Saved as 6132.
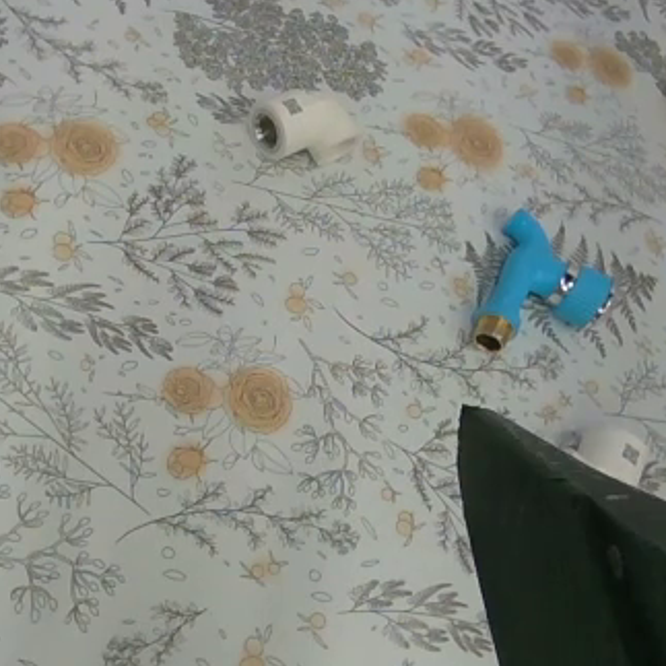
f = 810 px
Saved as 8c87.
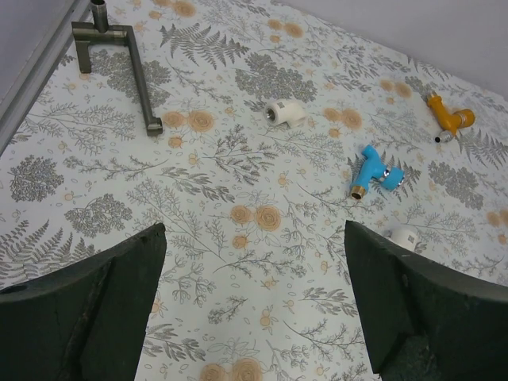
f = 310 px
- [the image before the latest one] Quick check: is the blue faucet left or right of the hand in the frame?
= right
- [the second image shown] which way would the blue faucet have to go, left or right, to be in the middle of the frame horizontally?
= left
